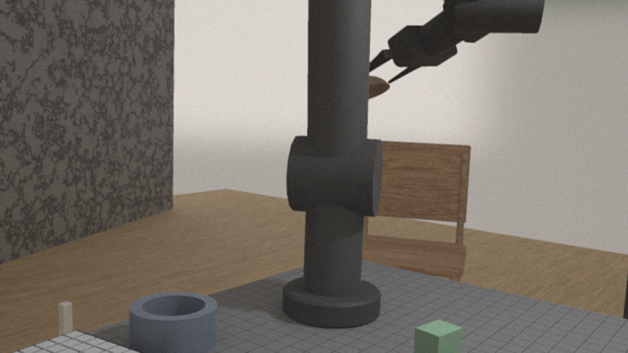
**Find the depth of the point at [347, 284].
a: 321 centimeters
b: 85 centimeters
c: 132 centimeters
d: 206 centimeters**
b

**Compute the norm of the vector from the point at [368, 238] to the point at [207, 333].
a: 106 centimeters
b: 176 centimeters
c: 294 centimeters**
b

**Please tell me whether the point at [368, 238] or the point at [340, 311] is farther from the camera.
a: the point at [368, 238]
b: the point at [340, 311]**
a

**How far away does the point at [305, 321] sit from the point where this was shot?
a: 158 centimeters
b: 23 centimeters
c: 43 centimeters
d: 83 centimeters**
d

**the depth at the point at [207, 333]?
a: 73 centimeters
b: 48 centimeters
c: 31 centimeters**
a

